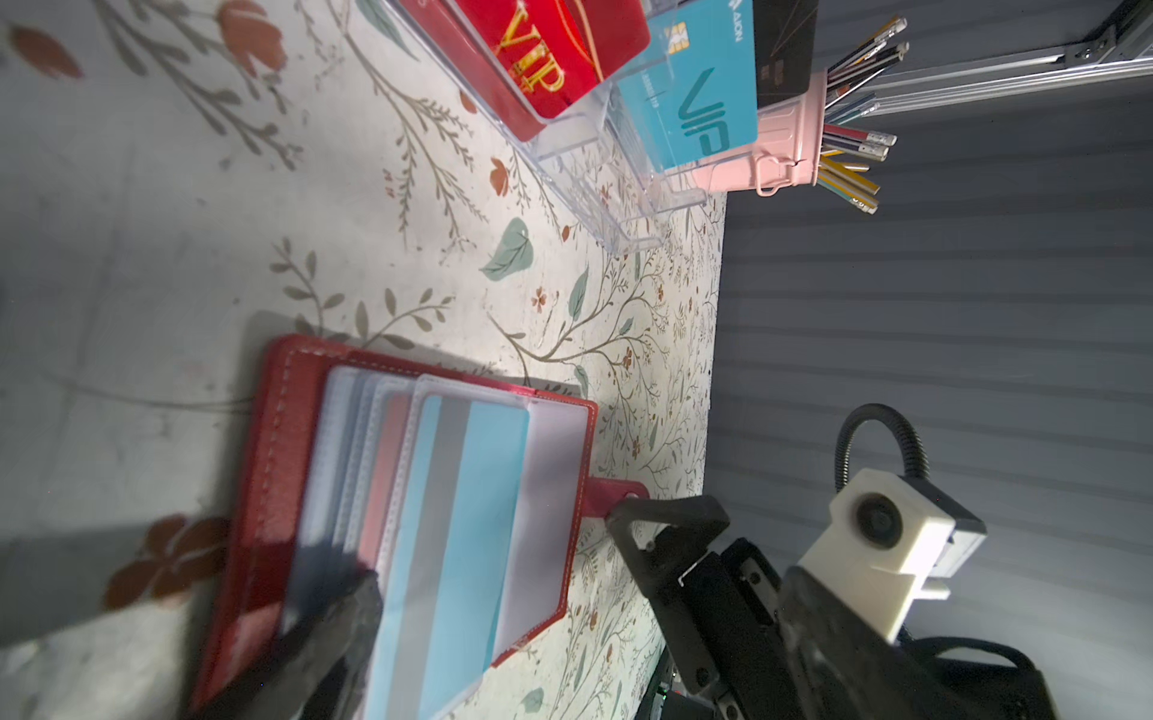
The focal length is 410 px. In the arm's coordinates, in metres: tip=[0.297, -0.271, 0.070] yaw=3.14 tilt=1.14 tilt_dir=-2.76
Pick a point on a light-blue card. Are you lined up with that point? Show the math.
Light-blue card: pixel (474, 530)
Going straight down, the gripper lands at: (429, 546)
Offset right in the picture ≈ 0.018 m
Offset up in the picture ≈ -0.005 m (measured parallel to the ground, though from here the point appears above the landing spot)
Picture right, in the arm's axes = (cos(yaw), sin(yaw)) = (cos(3.14), sin(3.14)) = (-1.000, 0.002)
Picture up, in the arm's axes = (-sin(yaw), cos(yaw)) = (-0.002, -1.000)
Move = offset right × picture right + offset up × picture up = 0.018 × (-1.000, 0.002) + (-0.005) × (-0.002, -1.000) = (-0.018, 0.005) m
Target = tip + move = (0.297, -0.271) + (-0.018, 0.005) = (0.279, -0.266) m
Distance to move = √((-0.018)² + 0.005²) = 0.019 m
Lined up (within 0.02 m)? 0.019 < 0.02, so yes
